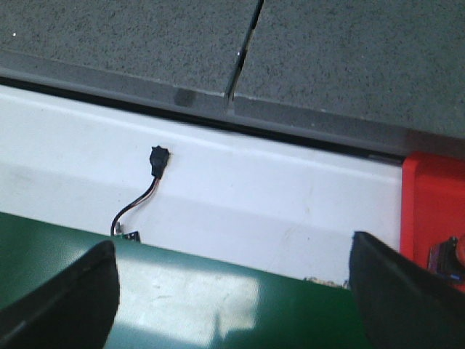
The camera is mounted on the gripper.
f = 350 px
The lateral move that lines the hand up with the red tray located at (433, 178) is 23.6 cm to the right.
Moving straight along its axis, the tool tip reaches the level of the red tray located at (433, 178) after 28.7 cm.
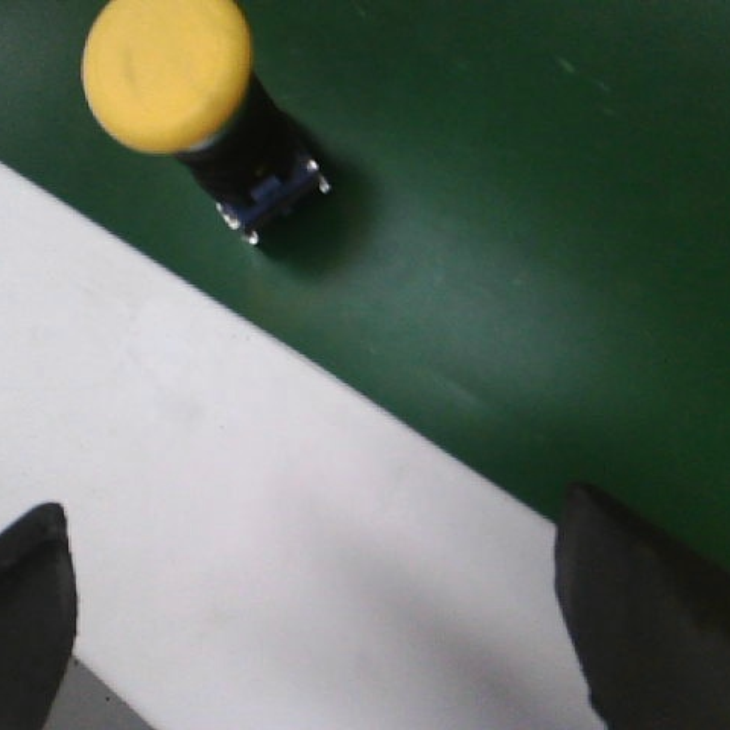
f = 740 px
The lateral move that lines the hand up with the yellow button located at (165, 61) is 3.2 cm to the left.
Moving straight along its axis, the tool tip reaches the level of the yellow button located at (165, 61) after 7.0 cm.
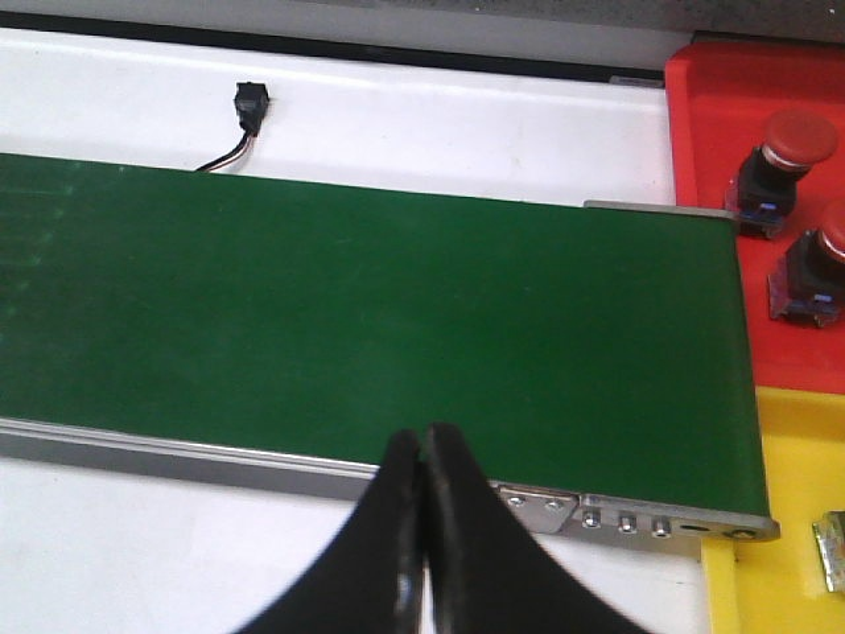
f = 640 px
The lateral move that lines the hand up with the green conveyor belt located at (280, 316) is 6.8 cm to the left.
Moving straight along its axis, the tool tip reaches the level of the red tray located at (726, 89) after 37.5 cm.
